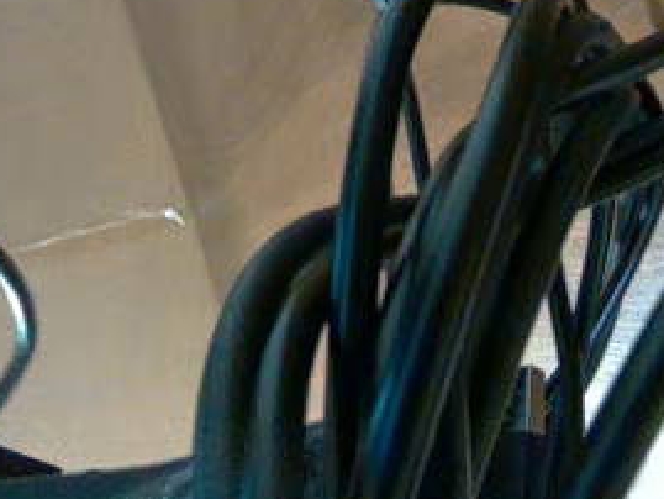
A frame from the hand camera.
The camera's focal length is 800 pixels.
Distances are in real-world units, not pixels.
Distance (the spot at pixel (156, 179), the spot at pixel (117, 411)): 27 cm.
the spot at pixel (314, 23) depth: 38 cm.
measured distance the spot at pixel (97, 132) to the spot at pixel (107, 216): 10 cm.
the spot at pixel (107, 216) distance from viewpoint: 94 cm.
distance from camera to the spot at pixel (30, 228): 92 cm.
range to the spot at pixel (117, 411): 93 cm.
